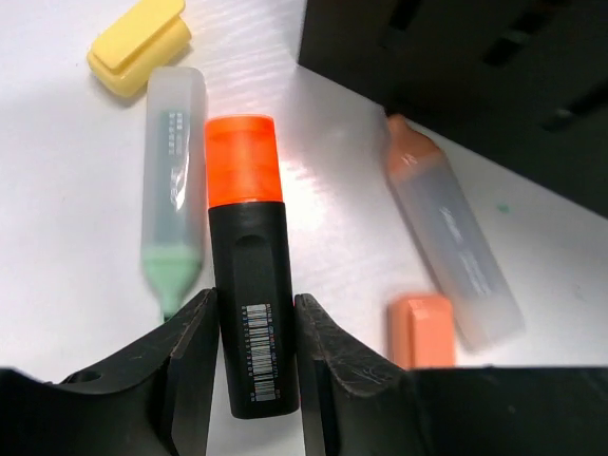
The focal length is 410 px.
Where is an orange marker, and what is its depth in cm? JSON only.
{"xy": [246, 233], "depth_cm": 13.7}
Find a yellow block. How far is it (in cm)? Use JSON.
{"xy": [140, 45], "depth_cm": 16.3}
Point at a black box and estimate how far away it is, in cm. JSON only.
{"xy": [460, 69], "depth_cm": 13.7}
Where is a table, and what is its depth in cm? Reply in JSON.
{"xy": [27, 207], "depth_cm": 17.0}
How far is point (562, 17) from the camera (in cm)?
10.4
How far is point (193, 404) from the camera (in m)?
0.11
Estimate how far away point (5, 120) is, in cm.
17.4
